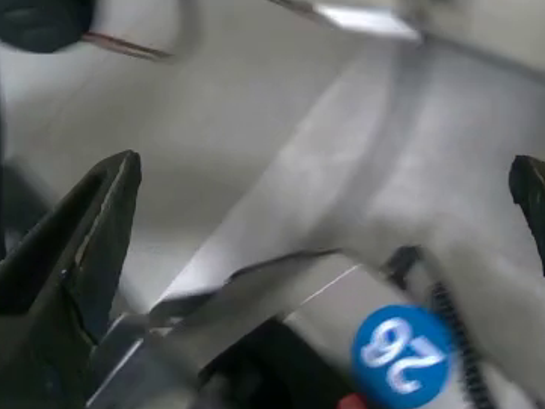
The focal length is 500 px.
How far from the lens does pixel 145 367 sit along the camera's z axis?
0.368 m

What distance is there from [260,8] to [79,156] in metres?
0.338

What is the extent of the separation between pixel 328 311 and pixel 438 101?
477 millimetres

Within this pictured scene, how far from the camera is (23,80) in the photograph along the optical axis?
1.935 ft

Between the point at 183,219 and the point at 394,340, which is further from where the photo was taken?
the point at 183,219

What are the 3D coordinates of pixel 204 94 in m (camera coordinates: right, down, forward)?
(-0.102, -0.168, 0.749)

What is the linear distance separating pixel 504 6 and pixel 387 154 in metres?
0.315

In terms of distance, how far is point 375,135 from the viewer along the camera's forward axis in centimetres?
85.9

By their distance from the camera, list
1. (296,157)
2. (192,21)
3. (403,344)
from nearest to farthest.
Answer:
1. (403,344)
2. (192,21)
3. (296,157)

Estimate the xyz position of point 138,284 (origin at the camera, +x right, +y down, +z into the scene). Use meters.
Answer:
(-0.231, 0.138, 0.870)

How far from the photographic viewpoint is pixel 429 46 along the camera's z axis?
2.842ft

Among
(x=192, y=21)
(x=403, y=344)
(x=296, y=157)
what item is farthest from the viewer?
(x=296, y=157)

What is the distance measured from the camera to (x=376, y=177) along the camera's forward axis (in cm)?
83.0

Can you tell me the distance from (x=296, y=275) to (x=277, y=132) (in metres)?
0.392

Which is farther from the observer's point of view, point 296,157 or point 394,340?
point 296,157

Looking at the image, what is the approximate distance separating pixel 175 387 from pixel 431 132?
2.001ft

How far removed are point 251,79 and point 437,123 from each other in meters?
0.319

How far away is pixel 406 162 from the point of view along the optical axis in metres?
0.814

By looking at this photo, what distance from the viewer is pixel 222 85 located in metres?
0.761

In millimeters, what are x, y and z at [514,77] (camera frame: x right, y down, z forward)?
(392, -205, 771)

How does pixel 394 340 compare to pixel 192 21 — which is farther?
pixel 192 21

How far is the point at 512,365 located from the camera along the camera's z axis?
0.649 meters

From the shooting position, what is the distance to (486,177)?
2.435 ft
